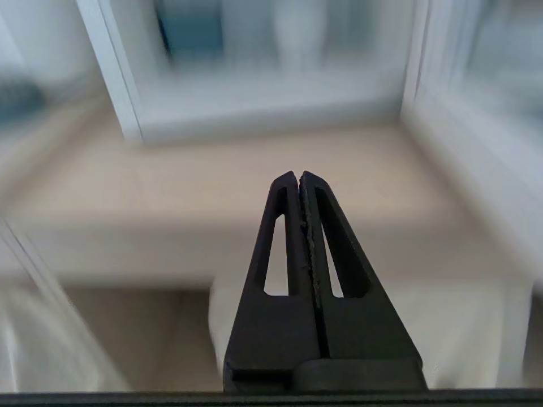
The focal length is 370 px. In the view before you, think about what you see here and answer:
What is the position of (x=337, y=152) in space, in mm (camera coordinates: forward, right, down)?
(403, 72, -56)

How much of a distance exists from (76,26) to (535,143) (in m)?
0.654

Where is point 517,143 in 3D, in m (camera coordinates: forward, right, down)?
(0.265, 0.178, -0.044)

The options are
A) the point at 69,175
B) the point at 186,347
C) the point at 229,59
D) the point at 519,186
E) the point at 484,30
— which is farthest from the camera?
the point at 186,347

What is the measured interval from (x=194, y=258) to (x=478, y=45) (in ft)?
1.093

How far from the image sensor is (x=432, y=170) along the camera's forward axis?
36.6 centimetres

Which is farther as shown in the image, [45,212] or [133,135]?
[133,135]

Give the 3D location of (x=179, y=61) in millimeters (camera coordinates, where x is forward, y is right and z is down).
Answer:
(525, -133, -205)

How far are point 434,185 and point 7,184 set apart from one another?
430 millimetres

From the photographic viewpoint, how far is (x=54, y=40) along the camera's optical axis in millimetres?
575

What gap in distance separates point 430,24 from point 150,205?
0.306m

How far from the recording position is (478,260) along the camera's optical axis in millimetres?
337

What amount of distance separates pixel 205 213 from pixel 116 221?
0.278ft

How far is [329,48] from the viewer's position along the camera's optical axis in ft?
1.643

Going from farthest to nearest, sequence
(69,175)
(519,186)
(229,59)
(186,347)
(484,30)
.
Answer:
1. (186,347)
2. (229,59)
3. (69,175)
4. (484,30)
5. (519,186)

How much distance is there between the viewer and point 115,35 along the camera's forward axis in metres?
0.384

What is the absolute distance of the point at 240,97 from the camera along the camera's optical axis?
431mm

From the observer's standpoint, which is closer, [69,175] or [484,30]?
[484,30]

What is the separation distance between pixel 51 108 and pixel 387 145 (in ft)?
1.659

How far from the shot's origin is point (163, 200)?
1.176 ft

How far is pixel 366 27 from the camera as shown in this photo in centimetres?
51.3

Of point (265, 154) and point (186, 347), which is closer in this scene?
point (265, 154)

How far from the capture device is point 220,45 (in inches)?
20.46
